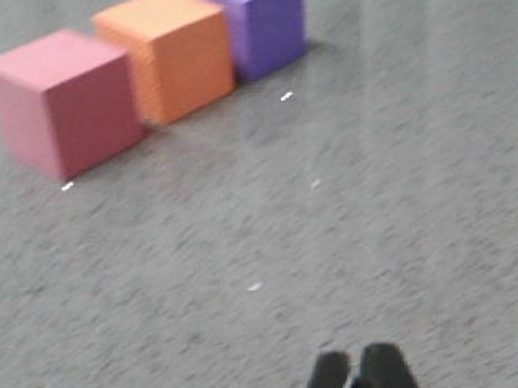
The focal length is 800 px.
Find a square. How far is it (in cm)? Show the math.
Position in the image: (59, 88)
Endpoints: (44, 37), (87, 168)
Size in the image = sqrt((87 - 44)**2 + (168 - 37)**2) = 138 px
True size ~ 8.4 cm
Depth = focal length * true size / size in the image = 800 * 8.4 / 138 = 48.7 cm
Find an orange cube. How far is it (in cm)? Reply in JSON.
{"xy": [174, 38], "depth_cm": 50.0}
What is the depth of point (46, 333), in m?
0.365
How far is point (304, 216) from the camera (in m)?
0.437
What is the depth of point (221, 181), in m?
0.467
